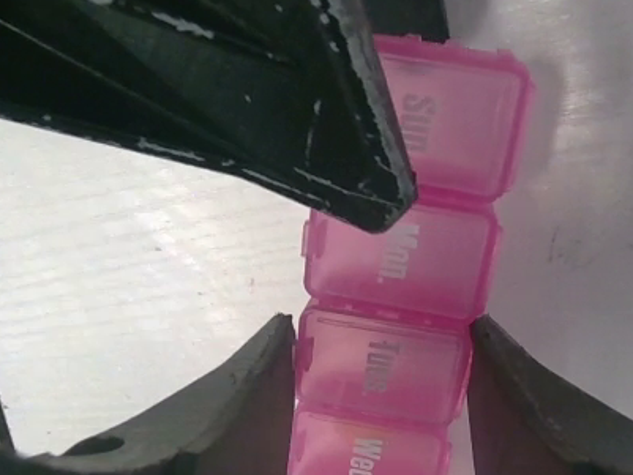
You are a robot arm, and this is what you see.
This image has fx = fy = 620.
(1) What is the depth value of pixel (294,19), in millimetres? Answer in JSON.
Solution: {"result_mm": 84}
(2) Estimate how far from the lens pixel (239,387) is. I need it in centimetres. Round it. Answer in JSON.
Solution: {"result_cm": 10}
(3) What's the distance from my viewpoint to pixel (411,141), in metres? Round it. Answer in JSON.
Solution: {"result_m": 0.12}
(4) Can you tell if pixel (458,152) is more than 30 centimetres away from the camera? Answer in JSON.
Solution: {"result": false}
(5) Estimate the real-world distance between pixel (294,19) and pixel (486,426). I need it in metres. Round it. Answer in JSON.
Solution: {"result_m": 0.08}
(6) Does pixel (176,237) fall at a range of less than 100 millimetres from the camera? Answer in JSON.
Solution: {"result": false}
